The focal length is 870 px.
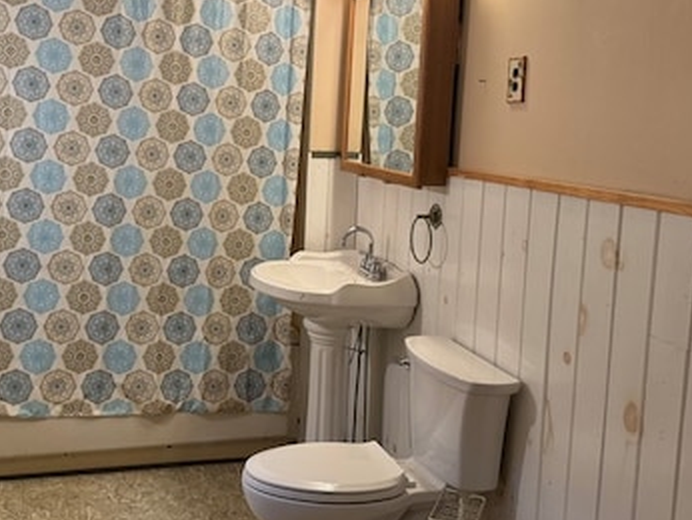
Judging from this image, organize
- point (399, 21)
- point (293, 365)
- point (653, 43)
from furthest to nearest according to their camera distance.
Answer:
point (293, 365) > point (399, 21) > point (653, 43)

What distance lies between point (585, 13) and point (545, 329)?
2.58 ft

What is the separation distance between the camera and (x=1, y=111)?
2.94 metres

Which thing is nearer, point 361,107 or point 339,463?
point 339,463

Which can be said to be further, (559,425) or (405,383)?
(405,383)

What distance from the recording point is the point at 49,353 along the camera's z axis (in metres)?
3.19

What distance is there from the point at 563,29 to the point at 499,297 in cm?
74

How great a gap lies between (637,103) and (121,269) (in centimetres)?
199

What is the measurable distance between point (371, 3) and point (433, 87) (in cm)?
63

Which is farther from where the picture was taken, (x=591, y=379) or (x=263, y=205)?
(x=263, y=205)

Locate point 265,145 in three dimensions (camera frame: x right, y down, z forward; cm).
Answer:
(-32, -45, 335)

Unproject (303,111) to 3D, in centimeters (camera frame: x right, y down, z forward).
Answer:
(-17, -59, 343)

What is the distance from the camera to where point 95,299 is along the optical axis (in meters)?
3.21

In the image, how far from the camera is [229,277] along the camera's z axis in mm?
3381

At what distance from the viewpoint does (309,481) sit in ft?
7.63

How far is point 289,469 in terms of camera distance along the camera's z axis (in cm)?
238

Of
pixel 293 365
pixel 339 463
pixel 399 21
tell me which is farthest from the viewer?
pixel 293 365

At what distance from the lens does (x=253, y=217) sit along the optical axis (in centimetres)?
338

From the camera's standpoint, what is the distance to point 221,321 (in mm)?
3407

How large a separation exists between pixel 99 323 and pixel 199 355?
0.42 meters

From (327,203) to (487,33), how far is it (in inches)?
45.4

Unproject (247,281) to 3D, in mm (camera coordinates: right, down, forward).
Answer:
(-392, 81, 3416)

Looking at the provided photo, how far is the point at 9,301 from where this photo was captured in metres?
3.09
